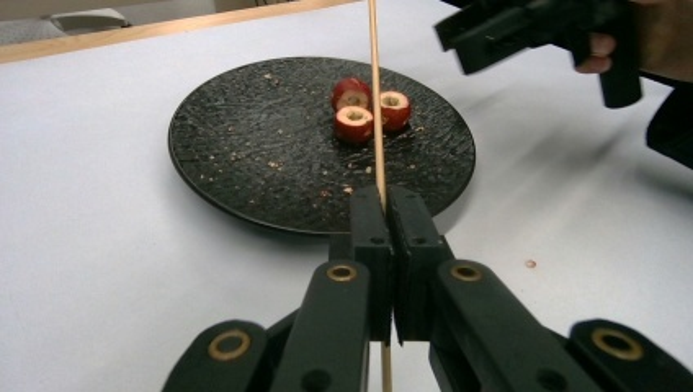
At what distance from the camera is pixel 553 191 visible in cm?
25.7

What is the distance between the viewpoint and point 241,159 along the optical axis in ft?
0.748

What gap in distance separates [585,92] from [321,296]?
43.1 cm

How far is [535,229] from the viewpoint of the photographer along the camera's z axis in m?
0.229

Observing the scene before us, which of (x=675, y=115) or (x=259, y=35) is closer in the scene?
(x=675, y=115)

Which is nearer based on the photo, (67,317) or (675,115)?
(67,317)

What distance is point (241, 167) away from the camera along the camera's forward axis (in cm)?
22.2

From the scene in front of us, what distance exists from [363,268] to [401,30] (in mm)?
454

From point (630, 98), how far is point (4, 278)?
389 millimetres

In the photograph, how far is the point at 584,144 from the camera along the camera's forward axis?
0.307 meters

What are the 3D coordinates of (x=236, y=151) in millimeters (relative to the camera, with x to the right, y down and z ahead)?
(-73, -30, 233)

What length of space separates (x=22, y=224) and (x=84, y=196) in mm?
31

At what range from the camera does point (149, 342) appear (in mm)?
156

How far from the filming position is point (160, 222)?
202mm

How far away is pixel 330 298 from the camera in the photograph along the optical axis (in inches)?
2.55

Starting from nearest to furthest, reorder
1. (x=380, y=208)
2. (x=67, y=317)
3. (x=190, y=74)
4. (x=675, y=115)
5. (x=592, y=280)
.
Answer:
(x=380, y=208), (x=67, y=317), (x=592, y=280), (x=675, y=115), (x=190, y=74)

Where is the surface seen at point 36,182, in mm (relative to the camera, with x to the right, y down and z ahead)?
(-189, -9, 215)
